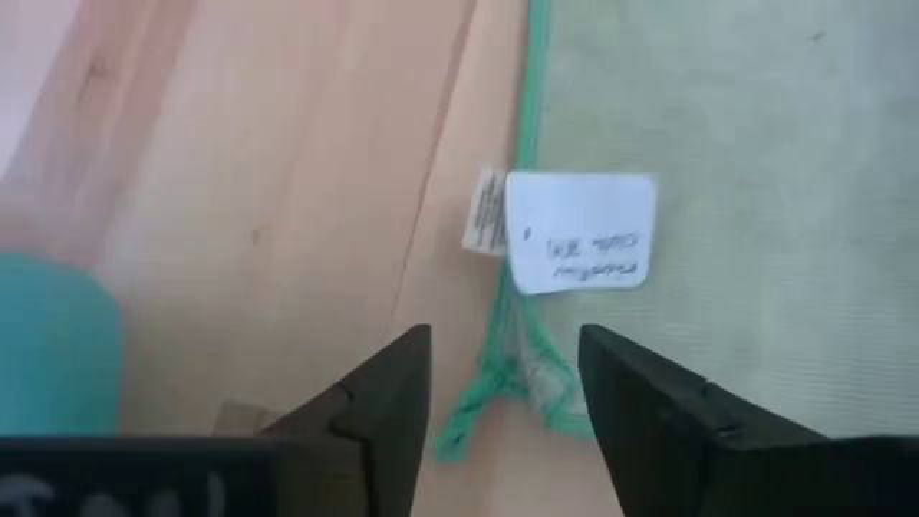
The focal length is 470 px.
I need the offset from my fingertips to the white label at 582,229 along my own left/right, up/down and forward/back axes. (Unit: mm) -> right: 29 millimeters / up: 11 millimeters / forward: 52 millimeters
